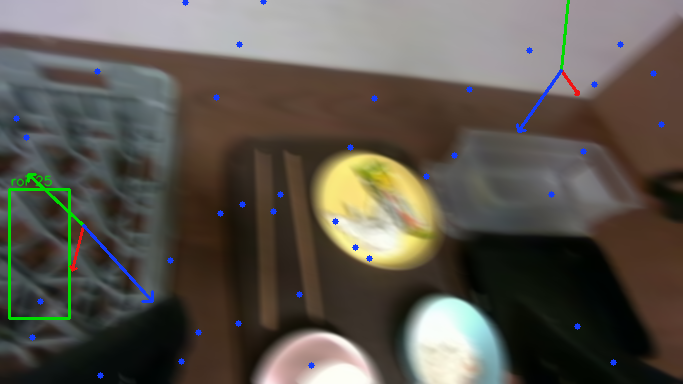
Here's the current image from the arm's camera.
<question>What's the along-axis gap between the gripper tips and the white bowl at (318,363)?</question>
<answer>0.173 meters.</answer>
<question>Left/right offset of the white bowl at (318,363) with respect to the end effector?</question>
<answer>Left by 0.025 meters.</answer>
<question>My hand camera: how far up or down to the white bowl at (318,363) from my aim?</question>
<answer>Down by 0.244 meters.</answer>
